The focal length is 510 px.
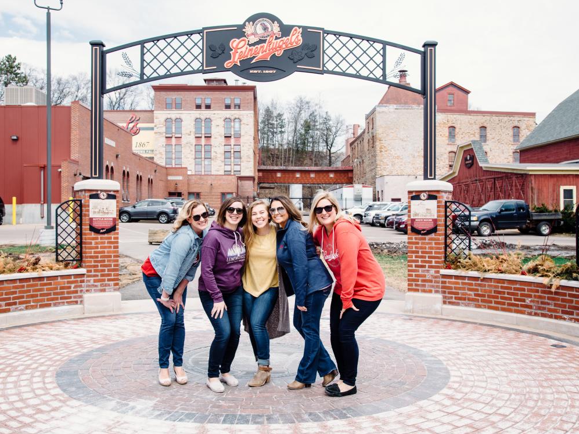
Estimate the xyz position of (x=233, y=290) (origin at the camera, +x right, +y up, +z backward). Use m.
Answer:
(-0.48, -0.63, -4.38)

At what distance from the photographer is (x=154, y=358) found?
5399 millimetres

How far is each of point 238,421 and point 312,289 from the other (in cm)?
120

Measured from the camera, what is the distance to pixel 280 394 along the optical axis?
4.36 metres

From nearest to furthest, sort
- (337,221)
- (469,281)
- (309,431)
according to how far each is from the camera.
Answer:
(309,431) → (337,221) → (469,281)

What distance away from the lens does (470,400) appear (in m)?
4.25

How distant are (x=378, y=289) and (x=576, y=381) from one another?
7.07ft

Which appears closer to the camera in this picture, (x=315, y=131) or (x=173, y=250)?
(x=173, y=250)

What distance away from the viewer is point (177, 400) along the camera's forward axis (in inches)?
164

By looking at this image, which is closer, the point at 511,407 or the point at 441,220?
the point at 511,407

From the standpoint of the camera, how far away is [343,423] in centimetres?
373

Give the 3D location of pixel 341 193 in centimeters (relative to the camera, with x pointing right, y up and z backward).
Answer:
(456, 209, -4521)

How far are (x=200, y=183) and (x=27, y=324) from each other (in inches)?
1909

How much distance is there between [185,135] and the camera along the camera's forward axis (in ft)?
186

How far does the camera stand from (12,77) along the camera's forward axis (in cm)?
5010

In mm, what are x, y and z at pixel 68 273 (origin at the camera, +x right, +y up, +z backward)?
(-3259, -833, -7410)

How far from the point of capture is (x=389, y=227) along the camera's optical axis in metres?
28.6

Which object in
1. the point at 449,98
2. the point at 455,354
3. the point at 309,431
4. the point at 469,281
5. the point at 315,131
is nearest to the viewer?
the point at 309,431

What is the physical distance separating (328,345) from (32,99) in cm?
3104

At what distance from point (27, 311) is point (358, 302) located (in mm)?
5128

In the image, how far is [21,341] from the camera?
6004 mm

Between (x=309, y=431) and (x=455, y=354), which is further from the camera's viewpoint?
(x=455, y=354)

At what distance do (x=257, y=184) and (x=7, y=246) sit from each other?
4723cm
